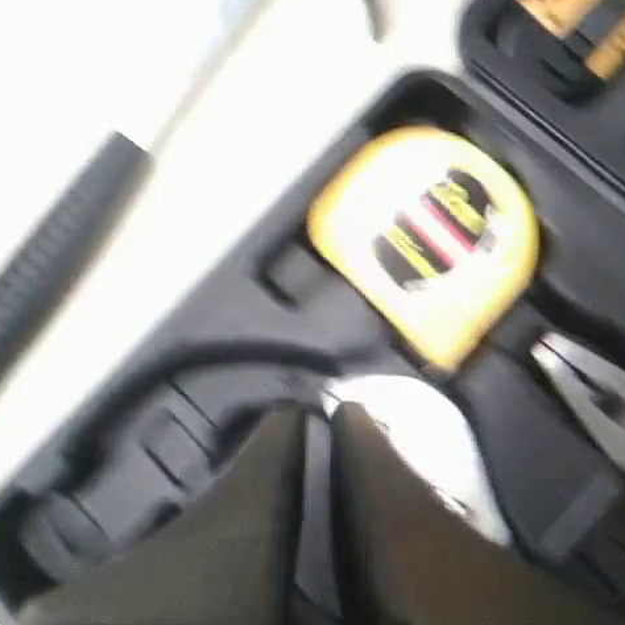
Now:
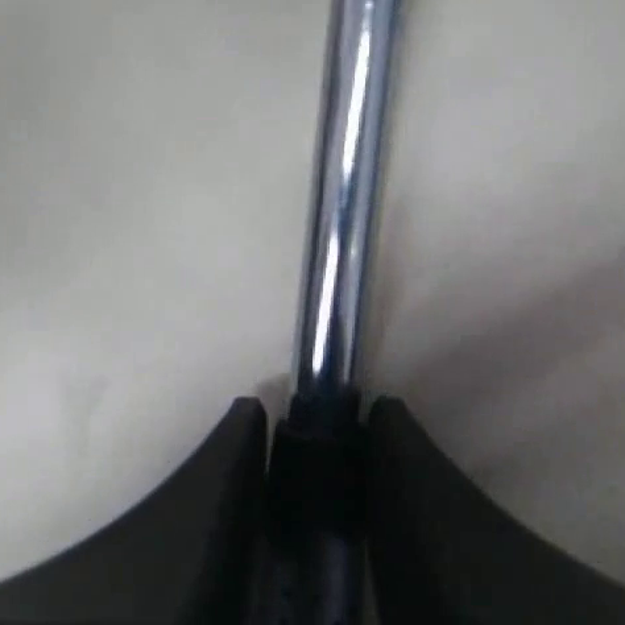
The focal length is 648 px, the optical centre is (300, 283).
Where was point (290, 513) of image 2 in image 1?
on the gripper
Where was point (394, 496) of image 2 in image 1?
on the gripper
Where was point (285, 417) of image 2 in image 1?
on the gripper
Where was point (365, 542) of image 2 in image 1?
on the gripper
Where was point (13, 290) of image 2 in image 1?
out of view
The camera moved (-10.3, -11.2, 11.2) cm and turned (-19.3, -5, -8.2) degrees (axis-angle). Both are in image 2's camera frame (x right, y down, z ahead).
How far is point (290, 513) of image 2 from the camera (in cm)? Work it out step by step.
Match in image 1: it moves with the camera, so can't triangulate
Estimated depth ≈ 7.7 cm
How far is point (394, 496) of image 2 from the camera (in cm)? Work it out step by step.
Match in image 1: it moves with the camera, so can't triangulate
Estimated depth ≈ 8.3 cm
